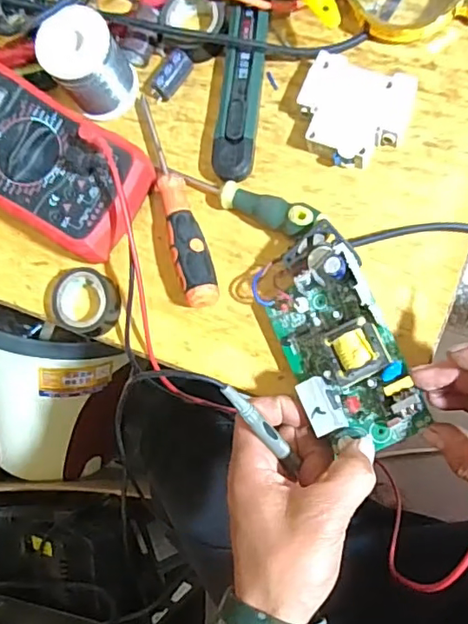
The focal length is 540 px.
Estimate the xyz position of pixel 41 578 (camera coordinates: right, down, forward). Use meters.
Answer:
(-0.259, 0.360, 0.721)

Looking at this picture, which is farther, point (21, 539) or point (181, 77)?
point (21, 539)

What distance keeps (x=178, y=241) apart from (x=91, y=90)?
14.0 centimetres

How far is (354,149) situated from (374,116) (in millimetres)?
28

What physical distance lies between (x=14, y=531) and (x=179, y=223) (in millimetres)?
562

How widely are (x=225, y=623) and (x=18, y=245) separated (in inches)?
12.59

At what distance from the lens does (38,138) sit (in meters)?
0.416

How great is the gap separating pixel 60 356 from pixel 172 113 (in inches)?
15.24

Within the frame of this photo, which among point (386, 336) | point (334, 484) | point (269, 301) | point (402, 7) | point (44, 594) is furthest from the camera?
point (44, 594)

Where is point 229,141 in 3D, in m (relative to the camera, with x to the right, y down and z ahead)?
(-0.001, -0.118, 0.408)

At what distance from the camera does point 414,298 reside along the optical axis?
1.207 ft

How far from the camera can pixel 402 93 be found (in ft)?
1.291

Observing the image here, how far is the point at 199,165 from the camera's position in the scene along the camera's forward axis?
43.3 cm

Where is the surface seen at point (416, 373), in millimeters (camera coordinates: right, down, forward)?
(111, 37, 317)

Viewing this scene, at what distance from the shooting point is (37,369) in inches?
29.29

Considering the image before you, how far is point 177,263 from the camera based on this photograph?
392mm

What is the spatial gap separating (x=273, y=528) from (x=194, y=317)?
172mm

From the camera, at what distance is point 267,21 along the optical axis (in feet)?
1.435

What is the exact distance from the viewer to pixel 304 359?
14.19 inches

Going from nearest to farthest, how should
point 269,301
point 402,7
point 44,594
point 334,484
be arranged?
point 334,484
point 269,301
point 402,7
point 44,594

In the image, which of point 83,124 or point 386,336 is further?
point 83,124

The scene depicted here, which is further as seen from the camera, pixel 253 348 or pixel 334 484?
pixel 253 348

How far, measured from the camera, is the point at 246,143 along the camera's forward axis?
40.8 centimetres
